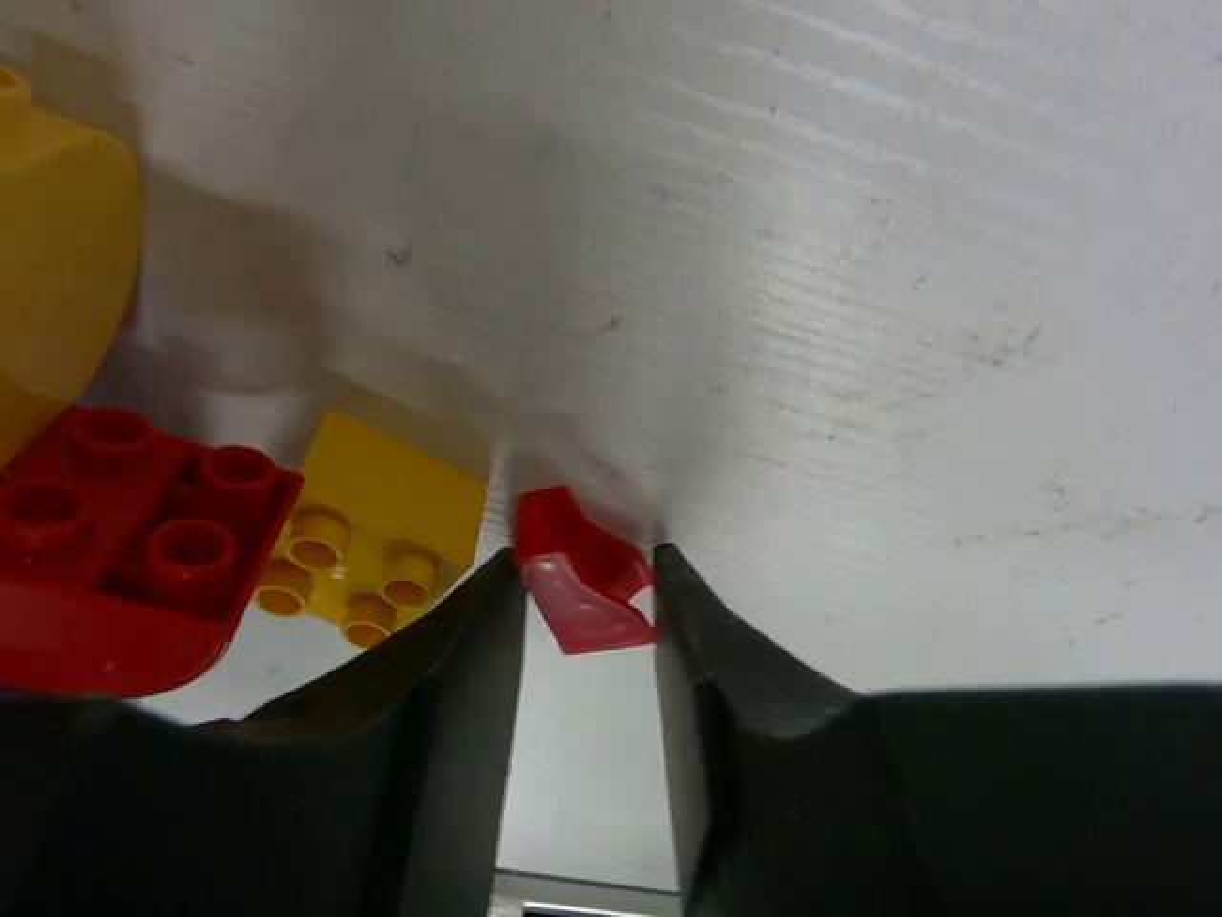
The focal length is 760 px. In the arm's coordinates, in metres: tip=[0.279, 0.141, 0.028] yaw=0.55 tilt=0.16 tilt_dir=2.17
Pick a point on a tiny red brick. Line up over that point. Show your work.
Tiny red brick: pixel (583, 570)
Going straight down, the gripper lands at: (588, 561)
Gap right in the picture ~ 0.000 m
Gap up in the picture ~ 0.007 m
Picture right, in the arm's axes = (cos(yaw), sin(yaw)) = (cos(0.55), sin(0.55)) = (0.853, 0.523)
Picture up, in the arm's axes = (-sin(yaw), cos(yaw)) = (-0.523, 0.853)
Move = gap right * picture right + gap up * picture up = 0.000 * (0.853, 0.523) + 0.007 * (-0.523, 0.853) = (-0.004, 0.006) m
New position = tip + move = (0.279, 0.141) + (-0.004, 0.006) = (0.275, 0.147) m
Length of the move = sqrt((-0.004)**2 + 0.006**2) = 0.007 m
Lined up before moving (within 0.02 m)? 0.007 < 0.02, so yes
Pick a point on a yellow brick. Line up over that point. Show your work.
Yellow brick: pixel (377, 526)
Going straight down, the gripper lands at: (588, 561)
Gap right in the picture ~ -0.032 m
Gap up in the picture ~ 0.026 m
Picture right, in the arm's axes = (cos(yaw), sin(yaw)) = (cos(0.55), sin(0.55)) = (0.853, 0.523)
Picture up, in the arm's axes = (-sin(yaw), cos(yaw)) = (-0.523, 0.853)
Move = gap right * picture right + gap up * picture up = -0.032 * (0.853, 0.523) + 0.026 * (-0.523, 0.853) = (-0.041, 0.005) m
New position = tip + move = (0.279, 0.141) + (-0.041, 0.005) = (0.238, 0.146) m
Length of the move = sqrt((-0.041)**2 + 0.005**2) = 0.041 m
Lined up before moving (within 0.02 m)? 0.041 >= 0.02, so no
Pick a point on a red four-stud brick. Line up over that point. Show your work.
Red four-stud brick: pixel (125, 554)
Going straight down, the gripper lands at: (588, 561)
Gap right in the picture ~ -0.054 m
Gap up in the picture ~ 0.044 m
Picture right, in the arm's axes = (cos(yaw), sin(yaw)) = (cos(0.55), sin(0.55)) = (0.853, 0.523)
Picture up, in the arm's axes = (-sin(yaw), cos(yaw)) = (-0.523, 0.853)
Move = gap right * picture right + gap up * picture up = -0.054 * (0.853, 0.523) + 0.044 * (-0.523, 0.853) = (-0.069, 0.009) m
New position = tip + move = (0.279, 0.141) + (-0.069, 0.009) = (0.210, 0.150) m
Length of the move = sqrt((-0.069)**2 + 0.009**2) = 0.070 m
Lined up before moving (within 0.02 m)? 0.070 >= 0.02, so no
